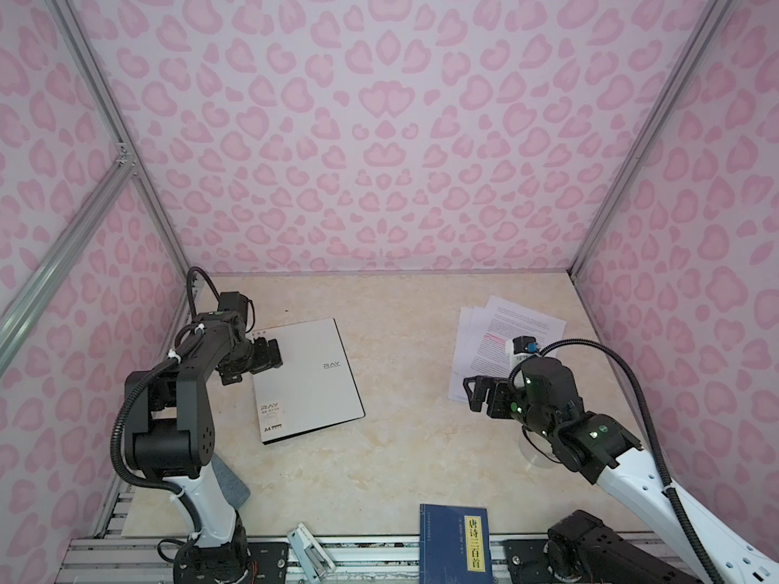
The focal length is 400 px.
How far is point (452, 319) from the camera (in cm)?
112.4
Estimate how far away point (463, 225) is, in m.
1.14
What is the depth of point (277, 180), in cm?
102.7
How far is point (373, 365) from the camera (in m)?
1.03
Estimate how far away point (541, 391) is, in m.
0.59
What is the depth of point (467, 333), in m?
1.09
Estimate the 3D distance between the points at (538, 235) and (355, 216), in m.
0.53
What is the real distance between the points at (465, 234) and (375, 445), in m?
0.64
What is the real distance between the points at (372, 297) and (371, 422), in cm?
38.6
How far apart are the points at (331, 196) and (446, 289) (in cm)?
43.0
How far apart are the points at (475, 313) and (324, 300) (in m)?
0.43
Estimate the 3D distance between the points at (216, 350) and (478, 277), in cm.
84.8
